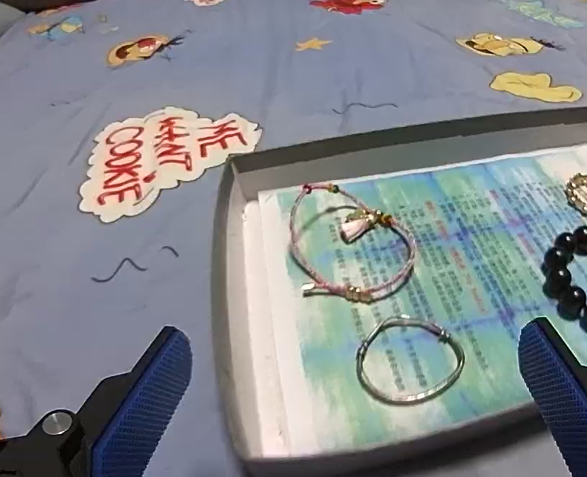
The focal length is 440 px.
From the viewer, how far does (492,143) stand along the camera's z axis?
0.928 ft

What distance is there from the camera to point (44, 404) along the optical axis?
0.189 m

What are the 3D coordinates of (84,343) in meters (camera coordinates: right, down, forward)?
(-0.114, 0.057, 0.215)

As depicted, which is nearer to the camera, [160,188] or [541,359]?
[541,359]

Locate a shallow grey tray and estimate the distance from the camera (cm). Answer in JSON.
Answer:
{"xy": [231, 281], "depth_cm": 22.1}

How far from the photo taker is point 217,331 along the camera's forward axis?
182 millimetres

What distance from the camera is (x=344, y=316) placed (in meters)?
0.213

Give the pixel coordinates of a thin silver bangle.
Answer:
(408,360)

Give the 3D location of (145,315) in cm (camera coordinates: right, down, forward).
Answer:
(-8.0, 4.2, 22.6)

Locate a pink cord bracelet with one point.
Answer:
(353, 249)

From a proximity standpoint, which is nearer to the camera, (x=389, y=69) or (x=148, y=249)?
(x=148, y=249)

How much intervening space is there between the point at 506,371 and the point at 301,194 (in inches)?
6.54

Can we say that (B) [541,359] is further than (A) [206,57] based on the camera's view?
No

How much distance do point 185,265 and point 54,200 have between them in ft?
0.474

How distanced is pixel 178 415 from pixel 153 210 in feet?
0.491

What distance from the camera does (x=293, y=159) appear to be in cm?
27.7

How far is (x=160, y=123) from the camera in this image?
0.382 metres

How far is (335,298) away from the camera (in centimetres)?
22.2

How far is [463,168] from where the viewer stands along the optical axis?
0.938ft

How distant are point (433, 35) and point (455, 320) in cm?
44.3
